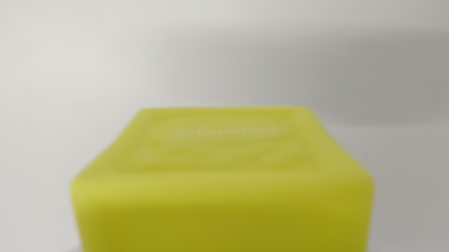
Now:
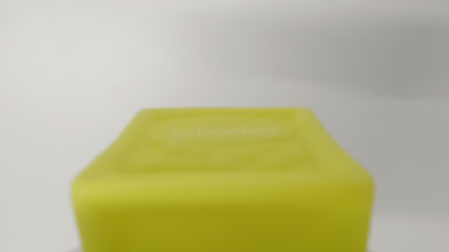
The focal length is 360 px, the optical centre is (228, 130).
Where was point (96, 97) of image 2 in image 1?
[60, 117]
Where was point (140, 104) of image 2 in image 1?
[115, 124]
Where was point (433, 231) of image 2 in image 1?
out of view
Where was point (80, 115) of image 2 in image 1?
[40, 139]
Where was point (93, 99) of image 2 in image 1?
[57, 118]
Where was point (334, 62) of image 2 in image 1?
[362, 72]
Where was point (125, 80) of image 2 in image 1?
[96, 95]
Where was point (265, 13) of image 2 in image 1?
[274, 10]
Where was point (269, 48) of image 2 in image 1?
[279, 54]
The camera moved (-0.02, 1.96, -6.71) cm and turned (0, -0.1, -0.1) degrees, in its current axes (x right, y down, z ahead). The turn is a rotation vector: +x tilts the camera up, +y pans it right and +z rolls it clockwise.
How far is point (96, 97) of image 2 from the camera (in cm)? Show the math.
In image 1: (60, 117)
Lens distortion: small
Without the rotation = (60, 117) rotated by (0, 0.1, 0.1) degrees = (61, 117)
Disparity in x = 61 - 96 = -35 px
Pixels from centre = 61 - 228 = -167 px
Depth = (focal length · move right - pixels from centre · move ahead) / disparity = (360 · (-0.02) - (-167) · (-6.71)) / (-35) = (-7.2 - 1120.57) / (-35) = -1127.77 / (-35) = 32.2 cm
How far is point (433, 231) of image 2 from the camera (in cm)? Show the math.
In image 1: out of view, so can't triangulate
Depth by eye ≈ 36.2 cm
